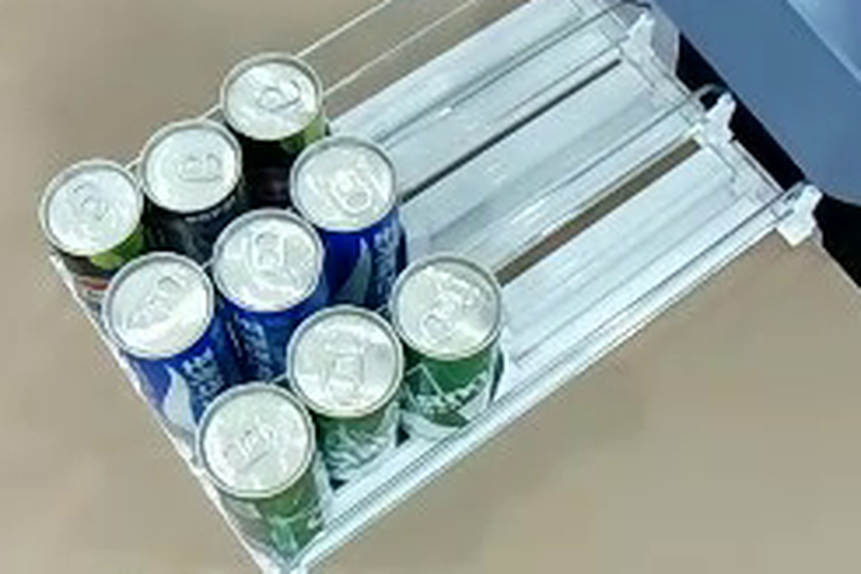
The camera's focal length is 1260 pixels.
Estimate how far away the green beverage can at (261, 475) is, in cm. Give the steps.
True size ≈ 4.7 cm
Edge pixels: (217, 496), (316, 451)
Size in pixels = √((316 − 217)² + (496 − 451)²) = 109 px
Depth = focal length × true size ÷ size in pixels = 1260 × 4.7 ÷ 109 = 54.3 cm
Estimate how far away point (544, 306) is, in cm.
71.2
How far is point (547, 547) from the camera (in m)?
0.664
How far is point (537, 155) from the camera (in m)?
0.750
